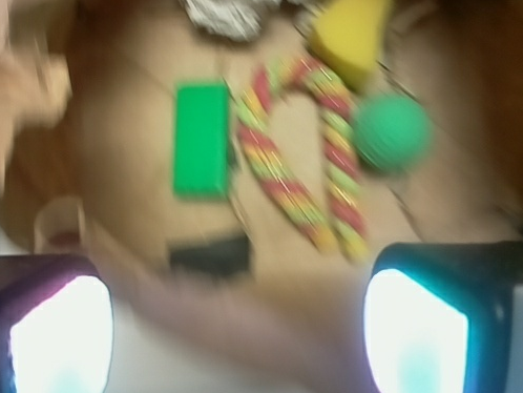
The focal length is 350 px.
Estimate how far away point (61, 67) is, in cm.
12.6
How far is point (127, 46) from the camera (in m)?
0.215
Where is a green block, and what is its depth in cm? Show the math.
Pixel: (201, 116)
Opposite edges: (201, 83), (201, 197)
Size in pixels = 197 − 83 = 114 px
Physical size ≈ 6.3 cm
Depth = focal length × physical size ÷ size in pixels = 350 × 6.3 ÷ 114 = 19.3 cm
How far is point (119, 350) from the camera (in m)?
0.193
